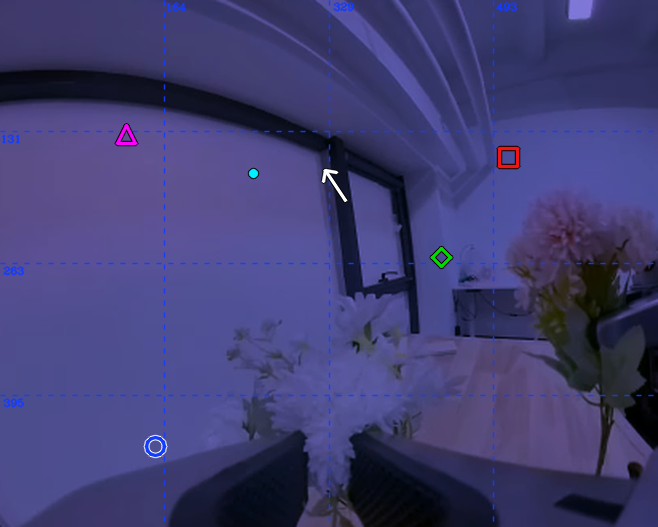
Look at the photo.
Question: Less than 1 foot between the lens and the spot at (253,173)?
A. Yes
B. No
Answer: B. No

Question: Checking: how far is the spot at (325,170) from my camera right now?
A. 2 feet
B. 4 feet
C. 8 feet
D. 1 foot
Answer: B. 4 feet

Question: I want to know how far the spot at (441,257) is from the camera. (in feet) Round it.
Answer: 6 feet

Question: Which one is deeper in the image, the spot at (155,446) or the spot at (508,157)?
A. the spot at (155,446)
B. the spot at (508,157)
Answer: B. the spot at (508,157)

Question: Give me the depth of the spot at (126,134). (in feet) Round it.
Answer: 2 feet

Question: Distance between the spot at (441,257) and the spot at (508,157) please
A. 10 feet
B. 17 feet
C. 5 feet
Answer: C. 5 feet

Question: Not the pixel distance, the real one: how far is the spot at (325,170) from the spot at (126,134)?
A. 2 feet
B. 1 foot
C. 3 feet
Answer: C. 3 feet

